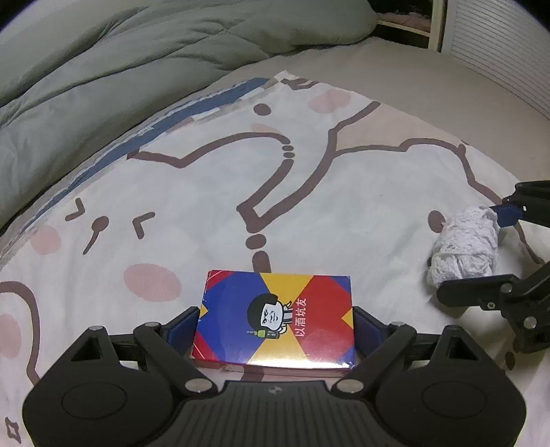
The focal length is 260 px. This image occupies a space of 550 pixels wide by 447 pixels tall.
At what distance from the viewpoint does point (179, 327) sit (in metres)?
0.115

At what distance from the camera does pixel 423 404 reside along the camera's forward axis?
4.7cm

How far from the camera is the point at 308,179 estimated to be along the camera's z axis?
0.728 feet

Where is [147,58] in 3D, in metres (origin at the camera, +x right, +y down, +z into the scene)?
(-0.234, -0.355, 0.331)

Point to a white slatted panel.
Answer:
(498, 52)

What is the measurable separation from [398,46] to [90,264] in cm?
110.8

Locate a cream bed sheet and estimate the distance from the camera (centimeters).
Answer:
[206, 193], 21.1 centimeters

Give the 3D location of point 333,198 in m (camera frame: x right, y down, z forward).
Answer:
(0.048, -0.043, 0.205)

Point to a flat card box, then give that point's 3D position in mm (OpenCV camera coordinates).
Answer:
[275, 306], at (0, 30, 138)

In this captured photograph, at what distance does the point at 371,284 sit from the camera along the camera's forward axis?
0.158 meters

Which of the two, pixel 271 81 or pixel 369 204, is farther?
pixel 271 81

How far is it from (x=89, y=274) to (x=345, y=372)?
0.623 ft

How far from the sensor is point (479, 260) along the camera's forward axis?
0.120m

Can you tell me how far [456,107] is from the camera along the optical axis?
0.348m

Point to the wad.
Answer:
[464, 248]

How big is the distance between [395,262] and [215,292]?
12.1 cm

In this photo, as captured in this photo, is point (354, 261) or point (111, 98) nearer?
point (354, 261)

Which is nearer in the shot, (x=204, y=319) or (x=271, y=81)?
(x=204, y=319)

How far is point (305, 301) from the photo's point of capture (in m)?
0.139

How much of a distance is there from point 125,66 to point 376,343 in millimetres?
529

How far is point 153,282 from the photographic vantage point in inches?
6.51
